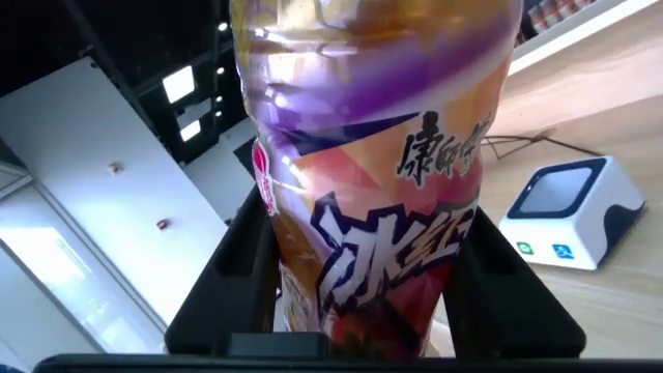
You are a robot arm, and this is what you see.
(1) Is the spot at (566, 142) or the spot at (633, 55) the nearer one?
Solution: spot at (633, 55)
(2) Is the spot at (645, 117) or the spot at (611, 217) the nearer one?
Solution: spot at (611, 217)
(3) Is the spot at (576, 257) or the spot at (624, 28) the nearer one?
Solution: spot at (576, 257)
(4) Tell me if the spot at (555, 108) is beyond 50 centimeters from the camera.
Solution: Yes
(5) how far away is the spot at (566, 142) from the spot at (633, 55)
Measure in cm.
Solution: 15.0
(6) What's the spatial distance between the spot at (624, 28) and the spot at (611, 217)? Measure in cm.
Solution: 34.6
